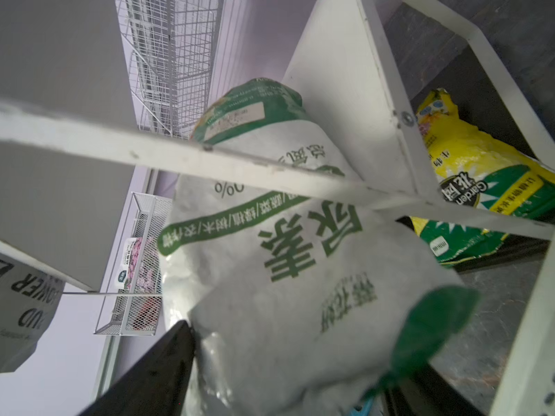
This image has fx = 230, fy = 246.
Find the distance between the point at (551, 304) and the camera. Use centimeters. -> 10.4 cm
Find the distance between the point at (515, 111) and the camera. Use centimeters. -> 18.5 cm
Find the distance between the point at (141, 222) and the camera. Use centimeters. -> 61.5 cm
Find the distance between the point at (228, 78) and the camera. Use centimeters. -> 50.2 cm
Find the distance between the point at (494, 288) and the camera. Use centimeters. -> 19.3 cm
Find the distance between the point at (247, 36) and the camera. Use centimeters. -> 41.4 cm
